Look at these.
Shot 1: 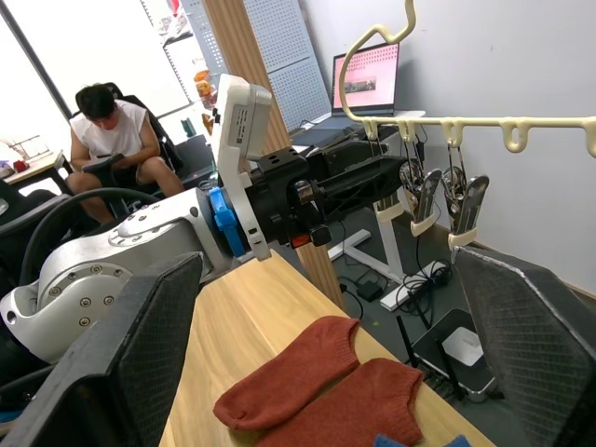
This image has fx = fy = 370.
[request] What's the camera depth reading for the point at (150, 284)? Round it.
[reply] 8 cm
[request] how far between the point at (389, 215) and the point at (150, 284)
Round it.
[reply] 22 cm
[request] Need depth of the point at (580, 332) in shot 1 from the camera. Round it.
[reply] 6 cm
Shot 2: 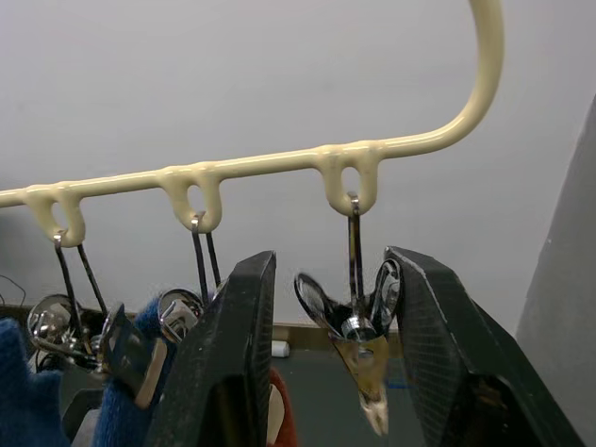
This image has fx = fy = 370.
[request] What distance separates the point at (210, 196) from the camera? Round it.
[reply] 13 cm
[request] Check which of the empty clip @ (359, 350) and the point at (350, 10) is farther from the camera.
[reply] The point at (350, 10)
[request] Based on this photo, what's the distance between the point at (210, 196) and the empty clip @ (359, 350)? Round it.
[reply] 7 cm
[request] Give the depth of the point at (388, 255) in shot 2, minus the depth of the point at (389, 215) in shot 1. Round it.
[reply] -17 cm
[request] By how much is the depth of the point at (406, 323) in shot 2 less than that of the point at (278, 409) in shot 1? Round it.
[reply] 29 cm
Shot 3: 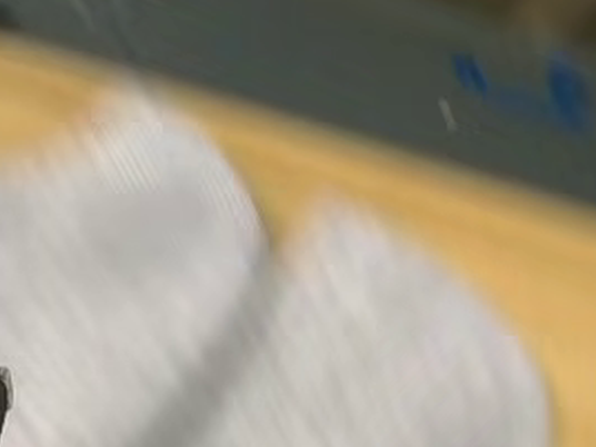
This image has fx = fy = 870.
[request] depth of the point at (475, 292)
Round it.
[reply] 22 cm
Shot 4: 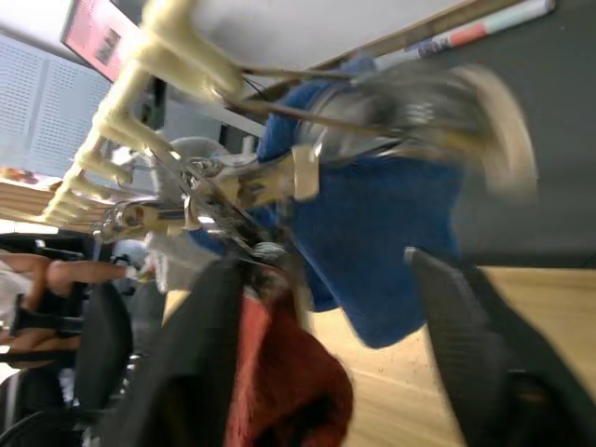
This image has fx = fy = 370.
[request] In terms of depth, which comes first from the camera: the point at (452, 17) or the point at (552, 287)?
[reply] The point at (552, 287)
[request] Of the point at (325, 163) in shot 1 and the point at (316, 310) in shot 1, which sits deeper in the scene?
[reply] The point at (316, 310) in shot 1
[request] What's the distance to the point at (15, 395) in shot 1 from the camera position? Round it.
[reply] 20 cm
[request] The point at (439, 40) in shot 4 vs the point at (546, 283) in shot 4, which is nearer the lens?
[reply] The point at (546, 283) in shot 4
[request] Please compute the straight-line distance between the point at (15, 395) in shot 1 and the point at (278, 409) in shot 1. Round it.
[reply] 25 cm
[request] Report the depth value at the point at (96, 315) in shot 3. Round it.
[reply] 21 cm
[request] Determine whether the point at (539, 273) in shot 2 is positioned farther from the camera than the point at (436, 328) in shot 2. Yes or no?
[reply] Yes
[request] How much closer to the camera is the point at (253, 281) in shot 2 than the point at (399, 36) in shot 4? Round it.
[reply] 97 cm
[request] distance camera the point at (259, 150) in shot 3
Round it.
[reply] 23 cm
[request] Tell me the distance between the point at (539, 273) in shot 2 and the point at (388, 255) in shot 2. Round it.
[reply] 87 cm
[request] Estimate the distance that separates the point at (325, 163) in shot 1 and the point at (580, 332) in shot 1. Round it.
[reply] 21 cm
